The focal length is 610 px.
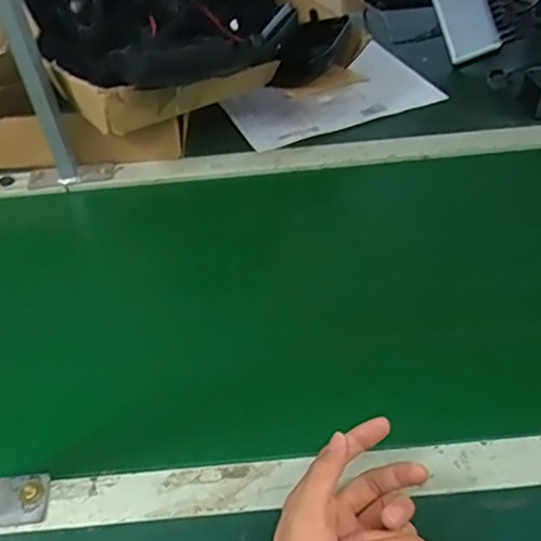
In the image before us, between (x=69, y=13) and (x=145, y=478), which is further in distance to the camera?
(x=69, y=13)

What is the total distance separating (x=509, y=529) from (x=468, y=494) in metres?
0.03

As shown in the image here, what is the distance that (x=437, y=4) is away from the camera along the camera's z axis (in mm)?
929

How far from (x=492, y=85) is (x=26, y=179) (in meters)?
0.66

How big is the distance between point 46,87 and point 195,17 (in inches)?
7.77

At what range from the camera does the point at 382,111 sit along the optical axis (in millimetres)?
863

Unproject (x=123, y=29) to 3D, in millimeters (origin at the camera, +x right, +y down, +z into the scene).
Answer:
(-172, -282, 712)

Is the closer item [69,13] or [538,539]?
[538,539]

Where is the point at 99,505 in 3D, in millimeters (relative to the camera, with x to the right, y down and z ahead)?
(-130, 178, 463)

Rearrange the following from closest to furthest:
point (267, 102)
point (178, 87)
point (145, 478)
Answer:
point (145, 478) → point (178, 87) → point (267, 102)

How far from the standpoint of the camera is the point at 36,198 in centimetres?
77.8

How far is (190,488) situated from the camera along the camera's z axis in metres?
0.47

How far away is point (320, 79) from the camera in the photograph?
80.1 cm

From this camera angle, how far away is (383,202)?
2.774ft

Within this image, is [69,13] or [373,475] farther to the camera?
[69,13]

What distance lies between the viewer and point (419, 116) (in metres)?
0.87

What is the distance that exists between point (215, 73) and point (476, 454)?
489 mm

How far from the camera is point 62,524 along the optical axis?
45.6 centimetres

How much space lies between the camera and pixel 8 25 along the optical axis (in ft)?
2.09

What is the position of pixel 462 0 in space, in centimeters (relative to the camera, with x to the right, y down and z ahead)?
(27.4, -38.6, 88.1)

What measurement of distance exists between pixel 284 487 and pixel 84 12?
2.081ft

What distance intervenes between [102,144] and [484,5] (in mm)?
567

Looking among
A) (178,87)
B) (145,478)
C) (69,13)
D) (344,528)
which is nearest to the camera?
(344,528)
